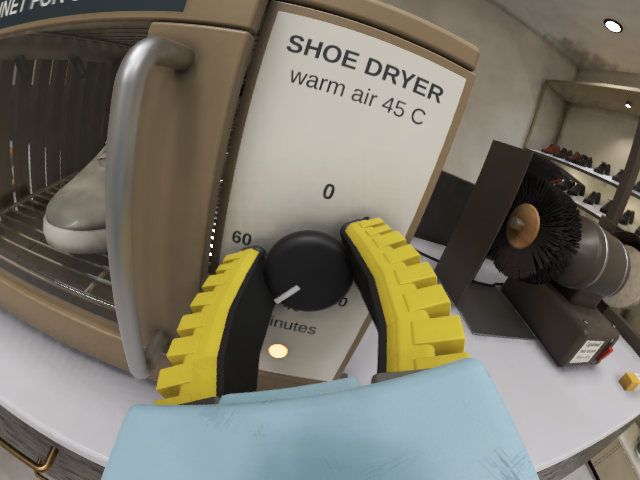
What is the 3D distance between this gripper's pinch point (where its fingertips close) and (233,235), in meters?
0.041

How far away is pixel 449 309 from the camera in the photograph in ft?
0.244

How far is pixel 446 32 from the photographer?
10.1cm

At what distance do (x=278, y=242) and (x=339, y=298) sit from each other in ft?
0.128

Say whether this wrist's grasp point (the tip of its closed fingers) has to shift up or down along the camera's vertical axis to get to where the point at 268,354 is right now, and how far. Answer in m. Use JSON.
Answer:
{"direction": "down", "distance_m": 0.065}

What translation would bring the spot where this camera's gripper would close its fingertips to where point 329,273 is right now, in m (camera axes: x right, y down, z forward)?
(0.010, 0.003, -0.012)

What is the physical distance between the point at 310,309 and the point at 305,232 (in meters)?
0.039

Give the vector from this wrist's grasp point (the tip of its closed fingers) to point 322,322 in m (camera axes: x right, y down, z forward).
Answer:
(0.007, 0.038, 0.031)

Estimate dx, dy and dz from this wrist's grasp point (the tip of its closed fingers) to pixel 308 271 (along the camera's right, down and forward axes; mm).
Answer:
(1, 2, -13)

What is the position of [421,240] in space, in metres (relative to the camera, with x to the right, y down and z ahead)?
(0.241, 0.001, 0.663)

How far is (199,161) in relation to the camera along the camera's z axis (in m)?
0.110

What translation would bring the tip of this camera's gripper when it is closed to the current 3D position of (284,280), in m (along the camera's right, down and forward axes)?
(-0.010, 0.007, -0.011)

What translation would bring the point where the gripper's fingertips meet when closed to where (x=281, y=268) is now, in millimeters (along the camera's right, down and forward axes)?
(-11, 1, -14)

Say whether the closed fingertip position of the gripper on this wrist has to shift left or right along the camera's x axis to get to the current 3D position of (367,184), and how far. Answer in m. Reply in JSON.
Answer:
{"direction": "right", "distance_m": 0.028}

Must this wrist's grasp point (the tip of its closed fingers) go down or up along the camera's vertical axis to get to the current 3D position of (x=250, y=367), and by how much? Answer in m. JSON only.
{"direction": "down", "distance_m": 0.034}

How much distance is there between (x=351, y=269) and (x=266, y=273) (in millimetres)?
38

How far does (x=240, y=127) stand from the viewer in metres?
0.119

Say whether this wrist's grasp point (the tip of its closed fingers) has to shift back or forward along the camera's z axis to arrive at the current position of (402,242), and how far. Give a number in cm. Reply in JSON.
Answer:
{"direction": "back", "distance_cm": 3.2}

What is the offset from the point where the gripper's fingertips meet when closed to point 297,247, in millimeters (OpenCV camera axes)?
(-4, -8, -18)

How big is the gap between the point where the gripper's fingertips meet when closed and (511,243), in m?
0.361
